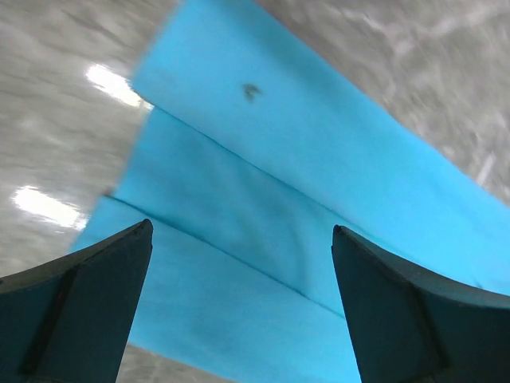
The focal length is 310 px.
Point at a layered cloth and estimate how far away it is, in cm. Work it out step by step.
Pixel: (319, 136)
Endpoints: (176, 360), (378, 108)
Apparent size = √((378 - 176)² + (360 - 108)²) = 323 px
Physical size ≈ 25.2 cm
Depth = focal length × physical size / apparent size = 310 × 25.2 / 323 = 24.2 cm
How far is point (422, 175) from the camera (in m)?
0.270
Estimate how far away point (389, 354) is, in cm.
8.6
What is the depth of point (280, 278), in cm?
24.9
